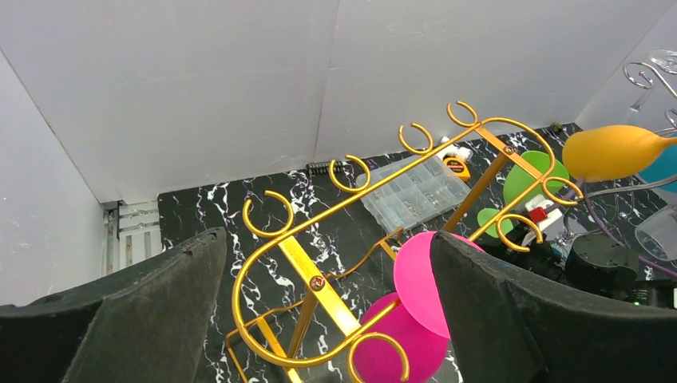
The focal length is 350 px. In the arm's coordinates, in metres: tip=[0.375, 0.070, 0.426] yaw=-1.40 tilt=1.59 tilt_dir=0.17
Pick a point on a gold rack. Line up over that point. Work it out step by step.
Gold rack: pixel (320, 295)
Going straight down, the gripper lands: below the picture
Gap right in the picture ≈ 0.006 m
Gap up in the picture ≈ 0.007 m
Picture right, in the arm's axes = (cos(yaw), sin(yaw)) = (cos(-1.40), sin(-1.40)) = (0.170, -0.985)
Picture up, in the arm's axes = (-sin(yaw), cos(yaw)) = (0.985, 0.170)
Move = gap right × picture right + gap up × picture up = 0.006 × (0.170, -0.985) + 0.007 × (0.985, 0.170) = (0.008, -0.005) m
New position = tip + move = (0.375, 0.070) + (0.008, -0.005) = (0.383, 0.065) m
Length of the move = √(0.008² + (-0.005)²) = 0.009 m
Lined up before the move (within 0.02 m)? 0.009 < 0.02, so yes
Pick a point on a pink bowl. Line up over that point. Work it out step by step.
Pink bowl: pixel (424, 345)
Going straight down, the gripper lands: below the picture
Gap right in the picture ≈ 0.093 m
Gap up in the picture ≈ 0.000 m
Picture right, in the arm's axes = (cos(yaw), sin(yaw)) = (cos(-1.40), sin(-1.40)) = (0.170, -0.985)
Picture up, in the arm's axes = (-sin(yaw), cos(yaw)) = (0.985, 0.170)
Move = gap right × picture right + gap up × picture up = 0.093 × (0.170, -0.985) + 0.000 × (0.985, 0.170) = (0.016, -0.092) m
New position = tip + move = (0.375, 0.070) + (0.016, -0.092) = (0.391, -0.022) m
Length of the move = √(0.016² + (-0.092)²) = 0.093 m
Lined up before the move (within 0.02 m)? 0.093 ≥ 0.02, so no
